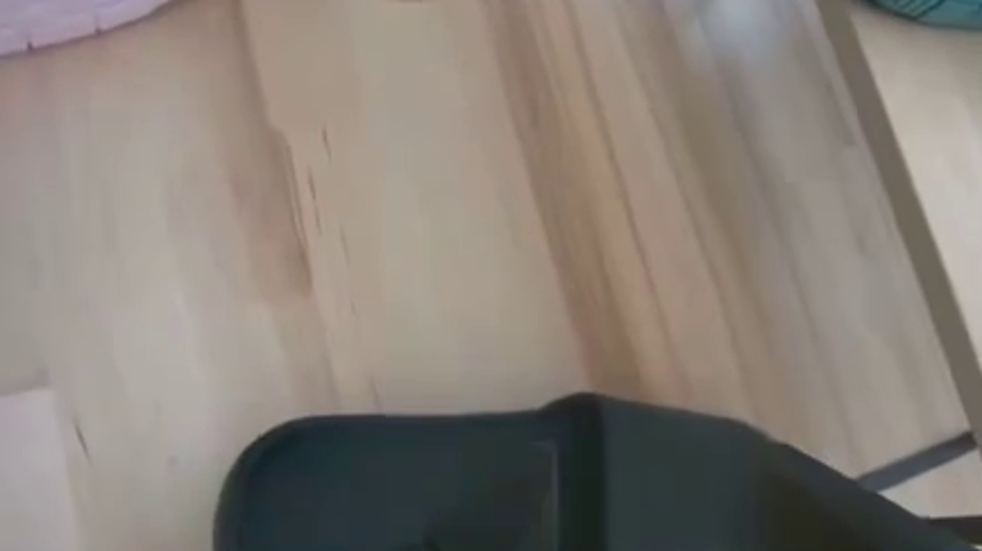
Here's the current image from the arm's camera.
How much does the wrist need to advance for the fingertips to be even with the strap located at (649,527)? 13 cm
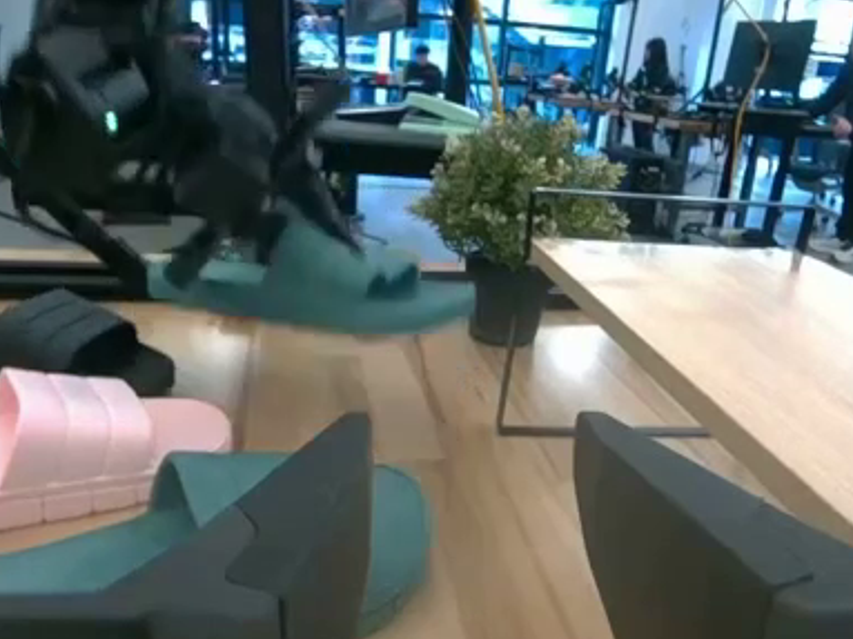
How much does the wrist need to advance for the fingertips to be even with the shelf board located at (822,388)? 16 cm
